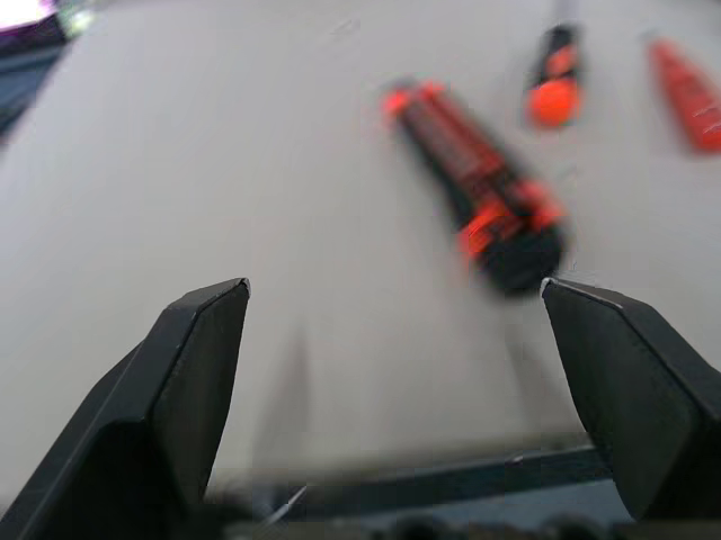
What is the distance between the camera and the spot at pixel (x=457, y=218)?
A: 0.16 metres
B: 0.08 metres
C: 0.04 metres
D: 0.02 metres
A: 0.16 metres
depth of the spot at pixel (x=518, y=381)
A: 0.13 metres
B: 0.23 metres
A: 0.13 metres
Find the distance between the spot at pixel (x=401, y=223) and the camera.
A: 0.17 metres
B: 0.12 metres
A: 0.17 metres
The spot at pixel (x=515, y=350) is less than 0.25 metres from camera, true?
A: Yes
B: No
A: Yes
